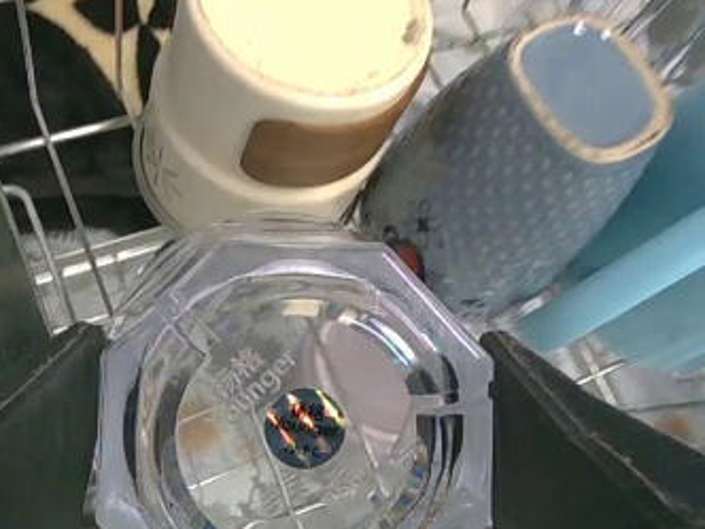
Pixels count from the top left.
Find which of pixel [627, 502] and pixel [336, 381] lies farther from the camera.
Pixel [336, 381].
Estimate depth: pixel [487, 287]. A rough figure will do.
About 252 mm.
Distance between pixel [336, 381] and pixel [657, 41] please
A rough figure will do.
About 201 mm.
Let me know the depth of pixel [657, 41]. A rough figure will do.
About 278 mm.
